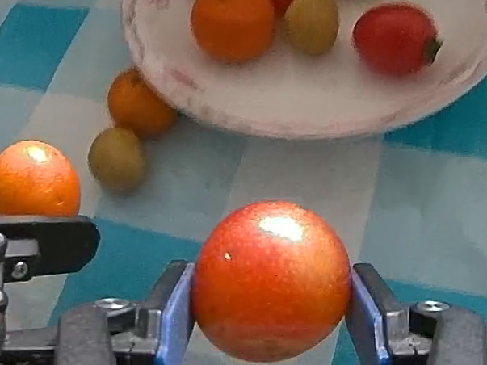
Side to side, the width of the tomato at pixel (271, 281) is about 3 cm.
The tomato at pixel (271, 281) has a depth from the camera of 12 cm.
